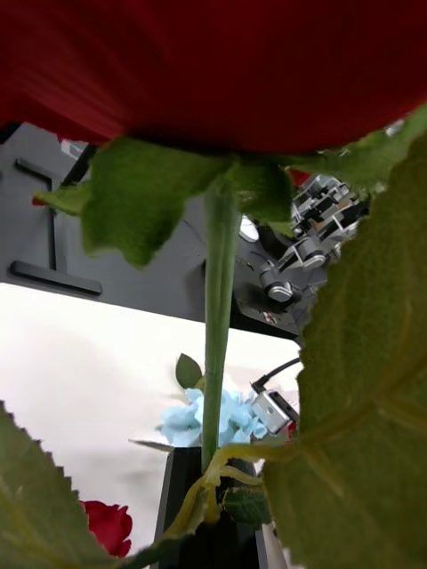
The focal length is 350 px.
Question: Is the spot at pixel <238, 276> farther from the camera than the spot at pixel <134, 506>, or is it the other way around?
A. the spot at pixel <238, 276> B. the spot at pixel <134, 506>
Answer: A

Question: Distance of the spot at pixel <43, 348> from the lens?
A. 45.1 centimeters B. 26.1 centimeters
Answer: A

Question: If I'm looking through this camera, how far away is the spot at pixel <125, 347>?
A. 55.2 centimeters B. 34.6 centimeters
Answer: A

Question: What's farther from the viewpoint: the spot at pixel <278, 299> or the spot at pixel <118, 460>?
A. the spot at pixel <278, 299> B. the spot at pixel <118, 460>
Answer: A

